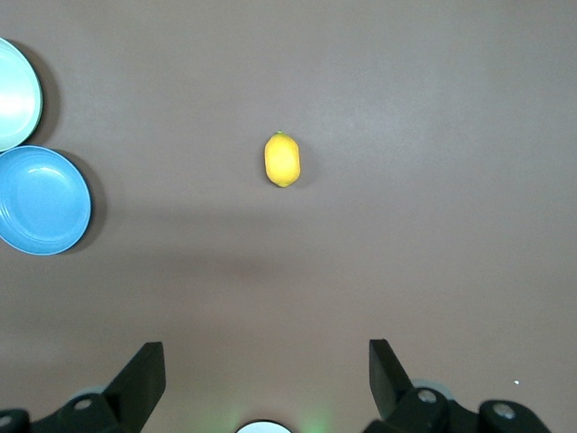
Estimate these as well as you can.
- You're looking through the wrist camera. How would you move to aim straight at the lemon in inches? Answer in a sentence.
- Move 0.0 inches to the right and 4.8 inches up to align with the lemon.
- Estimate how much forward motion is left before the fingertips come level with the lemon. [inches] Tell me briefly.
- I'd say 16.0 inches.
